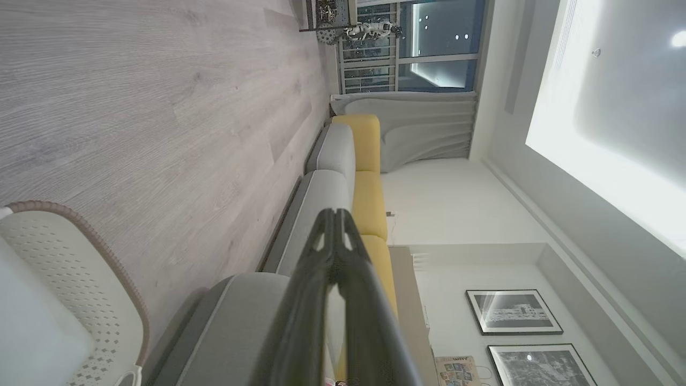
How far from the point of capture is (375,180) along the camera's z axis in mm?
2929

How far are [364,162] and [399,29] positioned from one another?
1.53m

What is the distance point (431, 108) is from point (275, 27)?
270.9 cm

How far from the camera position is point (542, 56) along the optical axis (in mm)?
2999

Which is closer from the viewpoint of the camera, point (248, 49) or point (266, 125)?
point (248, 49)

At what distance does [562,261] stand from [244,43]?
114.96 inches

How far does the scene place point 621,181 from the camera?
2095mm

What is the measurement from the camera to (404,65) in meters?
3.61

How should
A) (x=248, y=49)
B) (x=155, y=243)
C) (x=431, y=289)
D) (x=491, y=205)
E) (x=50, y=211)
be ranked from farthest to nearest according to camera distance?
1. (x=491, y=205)
2. (x=431, y=289)
3. (x=248, y=49)
4. (x=155, y=243)
5. (x=50, y=211)

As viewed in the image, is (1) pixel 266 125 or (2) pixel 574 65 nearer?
(1) pixel 266 125

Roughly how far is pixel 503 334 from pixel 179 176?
2.40m

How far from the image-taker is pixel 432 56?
354.9 centimetres

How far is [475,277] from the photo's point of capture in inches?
95.58

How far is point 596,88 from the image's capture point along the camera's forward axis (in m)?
2.38

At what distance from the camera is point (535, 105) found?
2915 mm

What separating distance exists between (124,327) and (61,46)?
0.47m

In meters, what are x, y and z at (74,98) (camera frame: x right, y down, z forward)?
(-0.461, -0.148, 0.432)

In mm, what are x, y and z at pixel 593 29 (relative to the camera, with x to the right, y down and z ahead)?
(2428, -1496, 2374)

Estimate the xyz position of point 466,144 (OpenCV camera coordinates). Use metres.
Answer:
(1.869, -0.595, 3.900)

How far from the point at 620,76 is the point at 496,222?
65.66 inches

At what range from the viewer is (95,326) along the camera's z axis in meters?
0.38

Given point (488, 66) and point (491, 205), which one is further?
point (488, 66)

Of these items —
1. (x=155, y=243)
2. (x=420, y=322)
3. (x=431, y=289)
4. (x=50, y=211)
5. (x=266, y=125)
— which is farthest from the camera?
(x=431, y=289)
